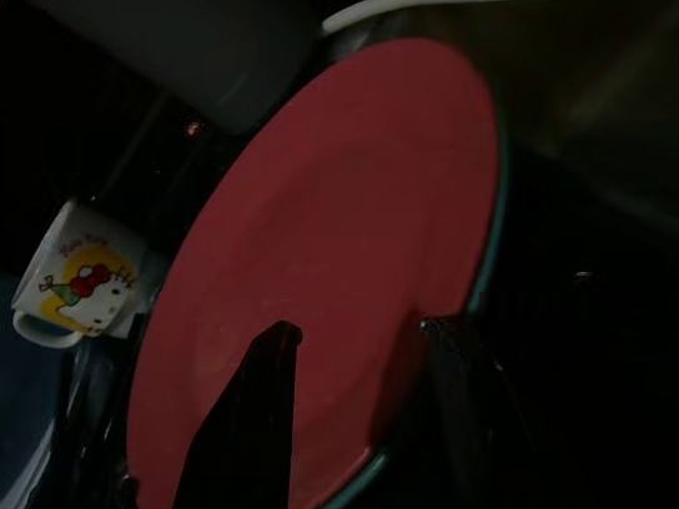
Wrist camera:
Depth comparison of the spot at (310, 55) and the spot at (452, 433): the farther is the spot at (310, 55).
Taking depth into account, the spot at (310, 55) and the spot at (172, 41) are 0.094 meters apart.
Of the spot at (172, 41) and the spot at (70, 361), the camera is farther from the spot at (70, 361).
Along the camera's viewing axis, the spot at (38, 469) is 0.355 meters out.
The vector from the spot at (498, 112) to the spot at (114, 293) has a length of 0.285 meters.
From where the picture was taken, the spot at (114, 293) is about 0.338 meters away.
